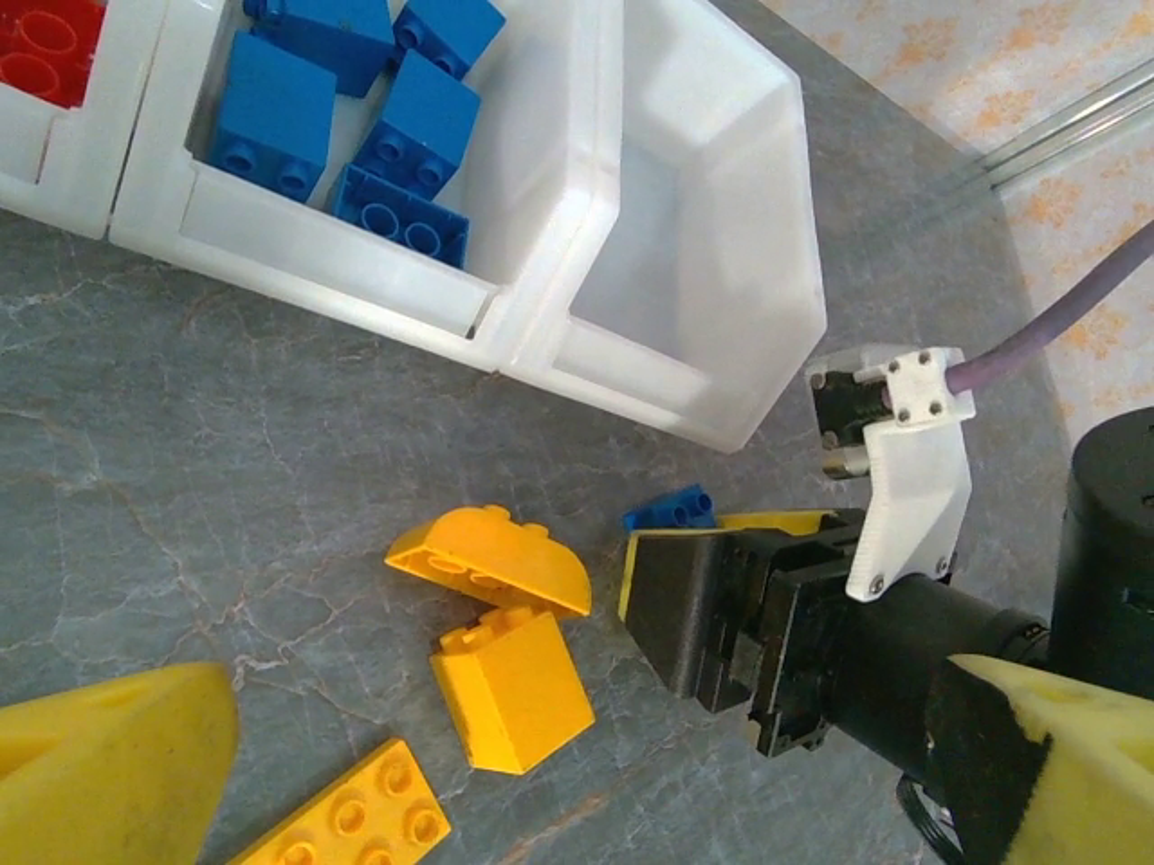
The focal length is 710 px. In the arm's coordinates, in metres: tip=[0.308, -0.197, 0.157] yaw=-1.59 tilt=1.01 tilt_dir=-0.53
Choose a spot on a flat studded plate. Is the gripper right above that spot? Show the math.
Flat studded plate: pixel (343, 813)
Where the gripper would land: (268, 707)
Error right in the picture ≈ 0.021 m
Error up in the picture ≈ -0.028 m
Picture right, in the arm's axes = (cos(yaw), sin(yaw)) = (cos(-1.59), sin(-1.59)) = (-0.019, -1.000)
Picture up, in the arm's axes = (-sin(yaw), cos(yaw)) = (1.000, -0.019)
Move = error right × picture right + error up × picture up = 0.021 × (-0.019, -1.000) + (-0.028) × (1.000, -0.019) = (-0.028, -0.020) m
Goal = tip + move = (0.308, -0.197) + (-0.028, -0.020) = (0.280, -0.217) m
Distance to move = √((-0.028)² + (-0.020)²) = 0.034 m
Lined up (within 0.02 m)? 0.034 ≥ 0.02, so no
